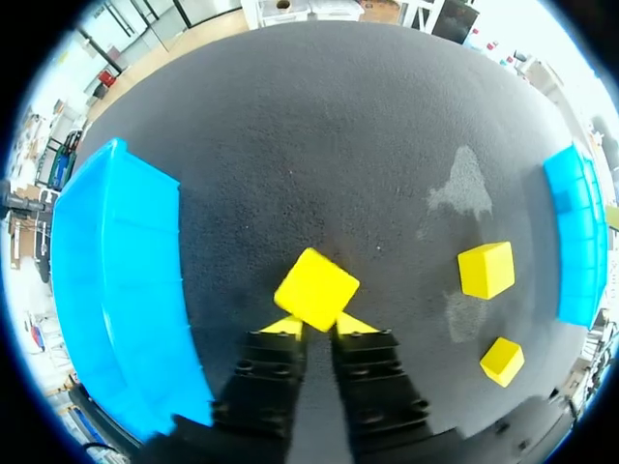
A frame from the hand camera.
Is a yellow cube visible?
yes

